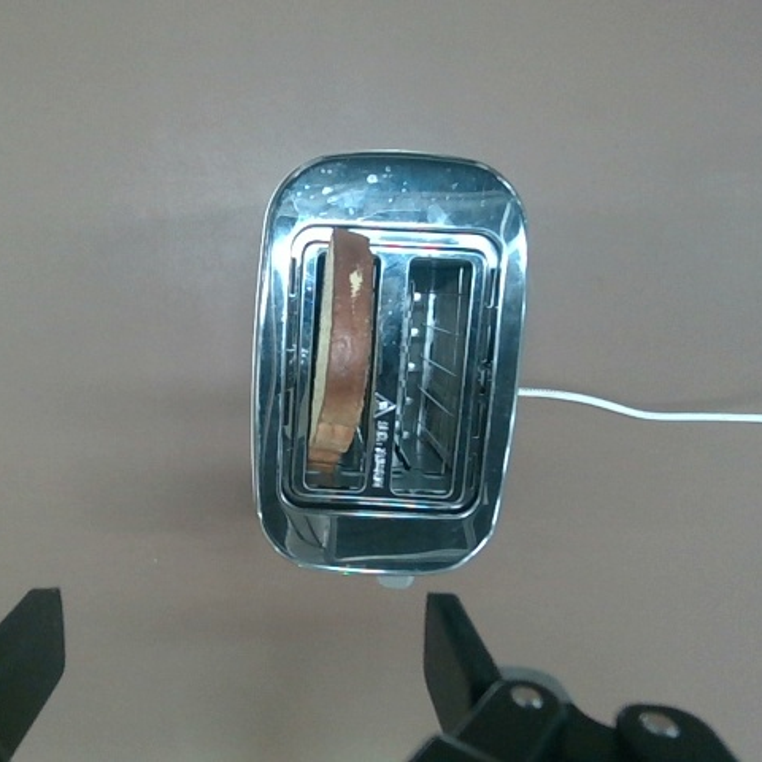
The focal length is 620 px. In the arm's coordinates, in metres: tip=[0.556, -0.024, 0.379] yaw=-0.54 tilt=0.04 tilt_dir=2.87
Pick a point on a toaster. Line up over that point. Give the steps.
Toaster: at (280, 397)
Where the gripper would land: (283, 440)
Offset right in the picture ≈ -0.002 m
Offset up in the picture ≈ 0.027 m
Picture right, in the arm's axes = (cos(yaw), sin(yaw)) = (cos(-0.54), sin(-0.54)) = (0.858, -0.514)
Picture up, in the arm's axes = (-sin(yaw), cos(yaw)) = (0.514, 0.858)
Move = offset right * picture right + offset up * picture up = -0.002 * (0.858, -0.514) + 0.027 * (0.514, 0.858) = (0.012, 0.024) m
New position = tip + move = (0.556, -0.024) + (0.012, 0.024) = (0.568, 0.000) m
Distance to move = sqrt(0.012^2 + 0.024^2) = 0.027 m
Lined up to begin with (within 0.02 m)? 0.027 >= 0.02, so no
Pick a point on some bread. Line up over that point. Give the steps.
Bread: at (337, 350)
Where the gripper would land: (283, 440)
Offset right in the picture ≈ 0.029 m
Offset up in the picture ≈ 0.059 m
Picture right, in the arm's axes = (cos(yaw), sin(yaw)) = (cos(-0.54), sin(-0.54)) = (0.858, -0.514)
Picture up, in the arm's axes = (-sin(yaw), cos(yaw)) = (0.514, 0.858)
Move = offset right * picture right + offset up * picture up = 0.029 * (0.858, -0.514) + 0.059 * (0.514, 0.858) = (0.055, 0.036) m
New position = tip + move = (0.556, -0.024) + (0.055, 0.036) = (0.611, 0.012) m
Distance to move = sqrt(0.055^2 + 0.036^2) = 0.066 m
Lined up to begin with (within 0.02 m)? 0.066 >= 0.02, so no
